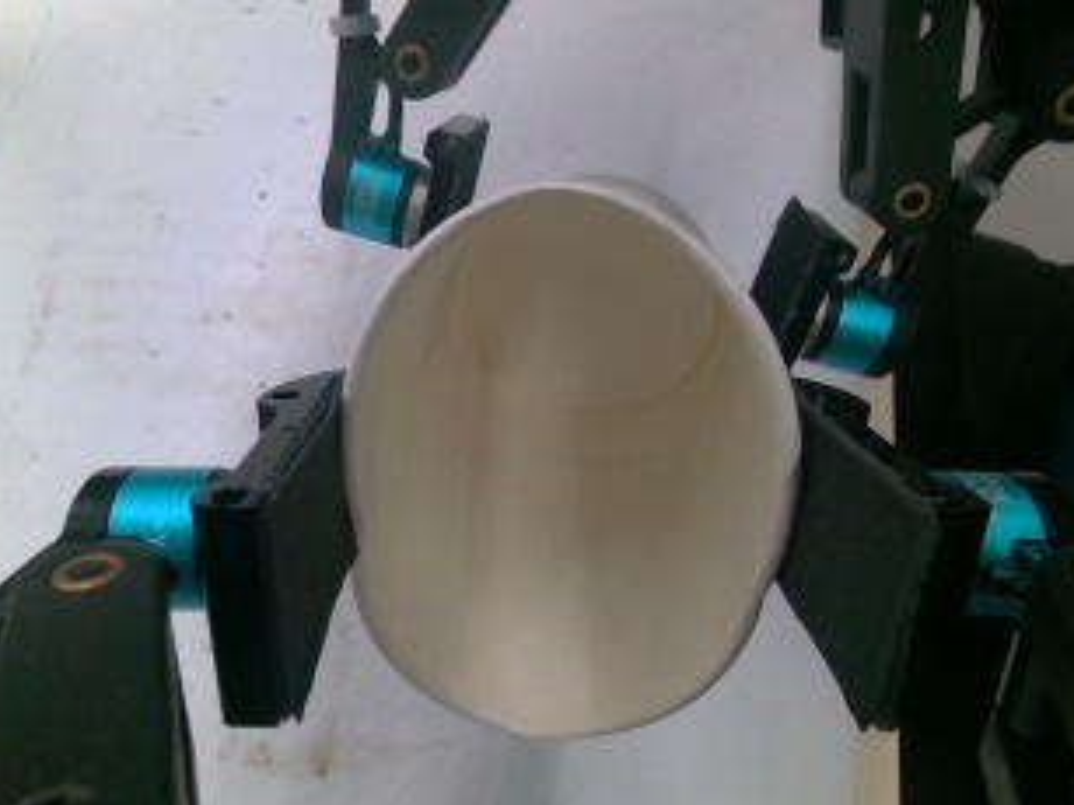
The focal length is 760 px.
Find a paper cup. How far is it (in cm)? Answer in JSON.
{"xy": [571, 414], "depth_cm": 14.3}
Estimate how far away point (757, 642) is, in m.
0.21
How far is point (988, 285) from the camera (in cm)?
34.5
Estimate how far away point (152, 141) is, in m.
0.27
